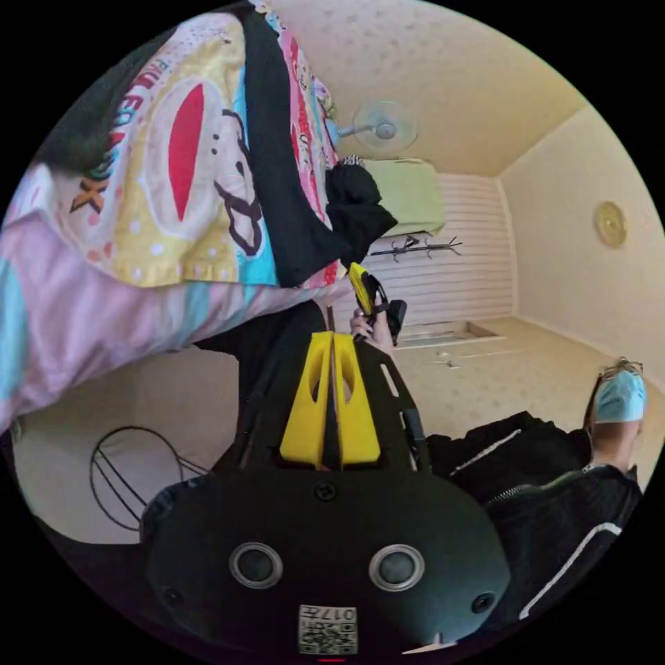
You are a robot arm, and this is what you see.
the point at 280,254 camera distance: 25.2cm
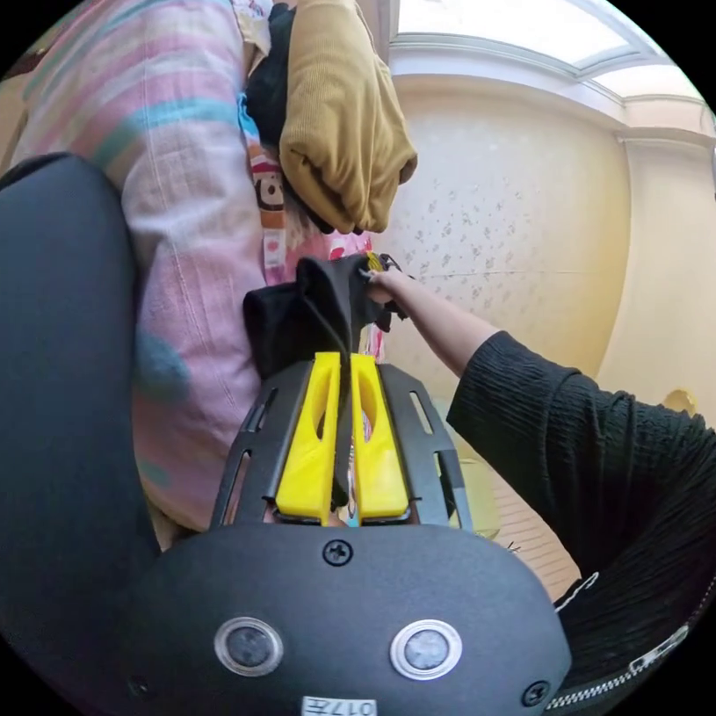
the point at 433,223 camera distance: 169.4cm
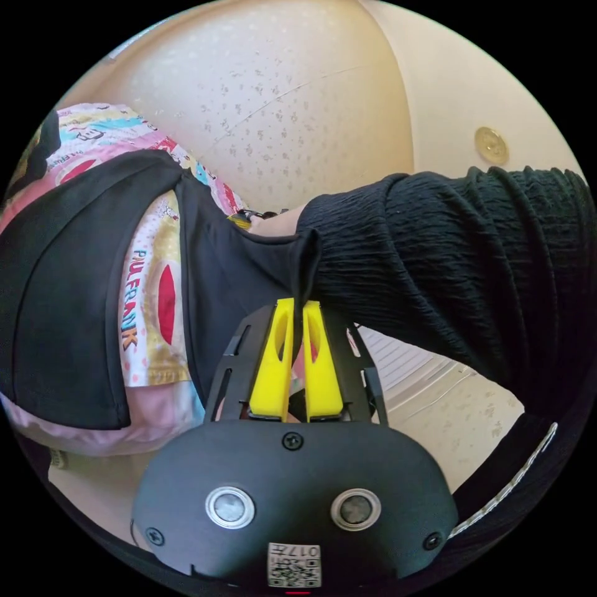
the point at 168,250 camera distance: 32.8cm
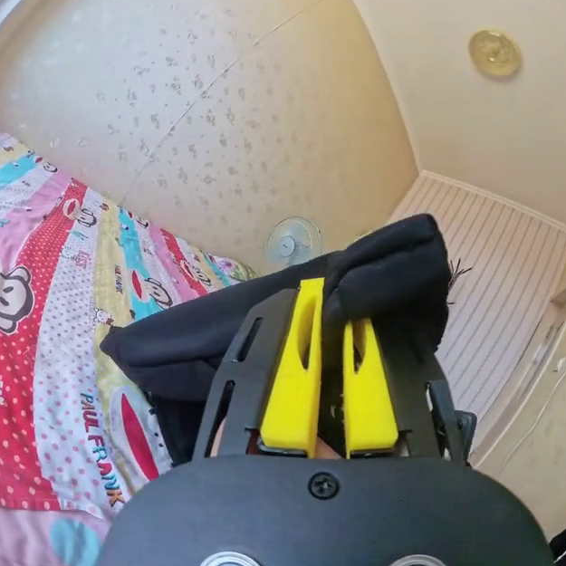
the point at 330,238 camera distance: 276.9cm
